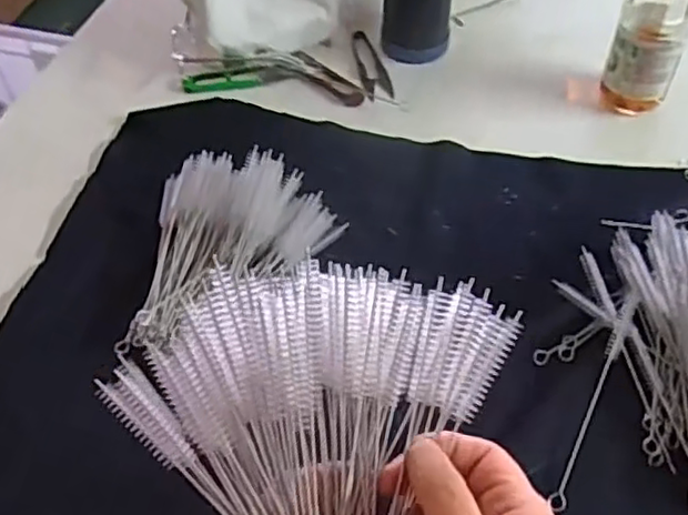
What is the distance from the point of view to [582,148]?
64.0cm

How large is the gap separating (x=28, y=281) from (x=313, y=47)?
13.99 inches

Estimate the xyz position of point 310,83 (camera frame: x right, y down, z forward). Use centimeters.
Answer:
(-3.2, -16.6, 69.4)

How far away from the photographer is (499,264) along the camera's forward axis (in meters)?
0.558

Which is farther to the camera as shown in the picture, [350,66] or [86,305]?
[350,66]

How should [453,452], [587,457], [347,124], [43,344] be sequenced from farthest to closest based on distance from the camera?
1. [347,124]
2. [43,344]
3. [587,457]
4. [453,452]

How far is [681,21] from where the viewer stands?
60.5cm

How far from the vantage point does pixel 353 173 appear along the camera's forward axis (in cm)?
60.8

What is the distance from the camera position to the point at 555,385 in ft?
1.611

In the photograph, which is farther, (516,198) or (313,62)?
(313,62)

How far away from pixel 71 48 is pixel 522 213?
48.1cm

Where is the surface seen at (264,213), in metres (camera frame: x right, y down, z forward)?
(-0.060, -0.033, 0.544)

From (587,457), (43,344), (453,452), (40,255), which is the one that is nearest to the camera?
(453,452)

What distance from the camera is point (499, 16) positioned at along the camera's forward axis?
773mm

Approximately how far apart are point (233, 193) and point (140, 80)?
22.7 centimetres

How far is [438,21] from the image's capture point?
2.294ft

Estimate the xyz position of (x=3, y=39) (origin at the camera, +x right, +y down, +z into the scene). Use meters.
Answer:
(-0.533, -0.341, 1.134)

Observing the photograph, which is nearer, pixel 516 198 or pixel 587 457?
pixel 587 457

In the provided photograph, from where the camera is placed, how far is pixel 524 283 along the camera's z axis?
541 mm

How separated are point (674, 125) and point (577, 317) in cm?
24.9

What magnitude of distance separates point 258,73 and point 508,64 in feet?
0.813

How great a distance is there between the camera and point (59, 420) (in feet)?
1.604

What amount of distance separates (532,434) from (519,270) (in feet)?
0.433
